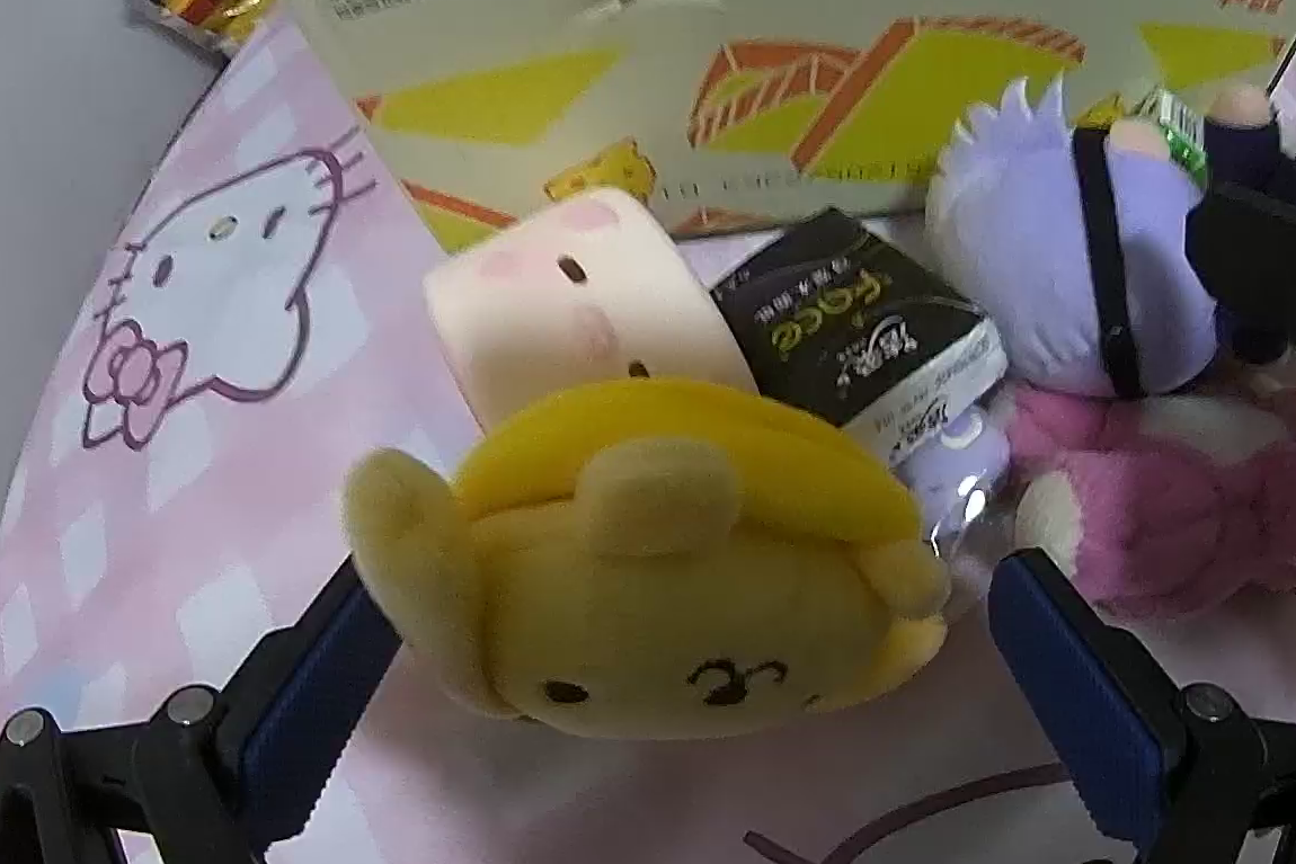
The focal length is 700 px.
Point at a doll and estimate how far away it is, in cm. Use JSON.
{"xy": [1081, 250], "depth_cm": 11.2}
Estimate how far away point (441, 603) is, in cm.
7.6
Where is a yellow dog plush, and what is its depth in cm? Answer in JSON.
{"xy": [663, 579], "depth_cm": 8.1}
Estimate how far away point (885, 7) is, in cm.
12.0
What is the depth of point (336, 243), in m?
0.21
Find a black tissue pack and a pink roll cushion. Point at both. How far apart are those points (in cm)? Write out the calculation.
Black tissue pack: pixel (854, 329), depth ≈ 13.8 cm
Pink roll cushion: pixel (574, 320), depth ≈ 12.8 cm
Difference in the image plane ≈ 5.5 cm
Depth difference = 13.8 - 12.8 = 1.0 cm
Distance = √(difference in the image plane² + depth difference²) = √(5.5² + 1.0²) = 5.6 cm
